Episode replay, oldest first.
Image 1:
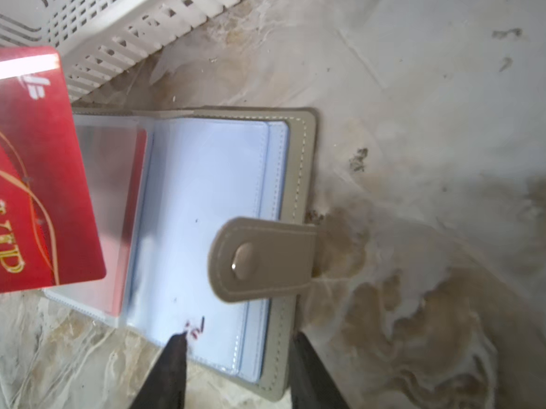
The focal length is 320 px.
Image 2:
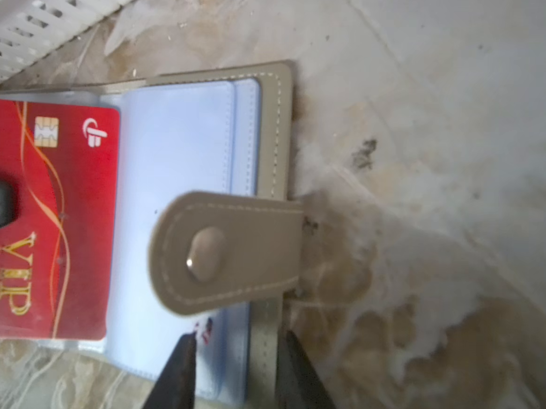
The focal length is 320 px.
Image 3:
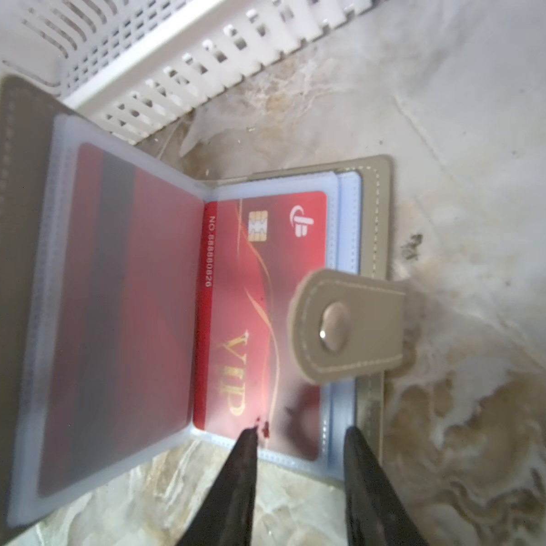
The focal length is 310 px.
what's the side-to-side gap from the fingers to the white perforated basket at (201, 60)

left 1.5 inches

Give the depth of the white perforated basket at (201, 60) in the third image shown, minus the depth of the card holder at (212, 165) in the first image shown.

-1.1 inches

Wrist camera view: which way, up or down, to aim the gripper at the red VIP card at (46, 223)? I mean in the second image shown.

up

